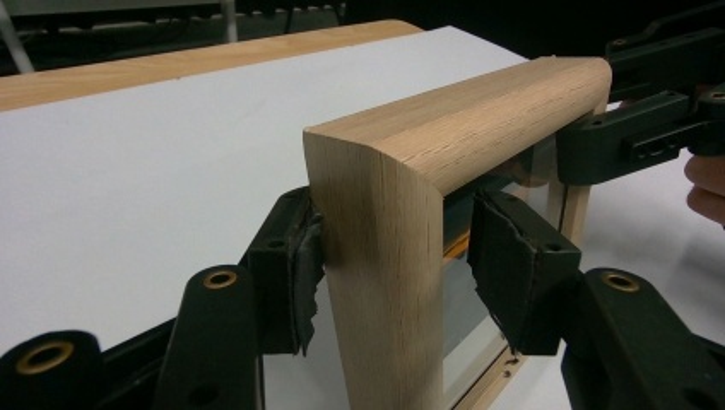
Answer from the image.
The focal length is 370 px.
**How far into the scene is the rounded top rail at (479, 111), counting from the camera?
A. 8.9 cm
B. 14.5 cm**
A.

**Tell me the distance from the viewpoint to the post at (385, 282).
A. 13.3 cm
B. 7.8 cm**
B.

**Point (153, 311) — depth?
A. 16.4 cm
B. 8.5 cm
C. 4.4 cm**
A.

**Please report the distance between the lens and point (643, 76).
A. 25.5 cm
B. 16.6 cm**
B.

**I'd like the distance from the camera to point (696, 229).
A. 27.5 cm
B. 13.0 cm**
A.

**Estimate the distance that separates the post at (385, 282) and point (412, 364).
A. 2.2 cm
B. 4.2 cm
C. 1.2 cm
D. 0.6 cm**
A.

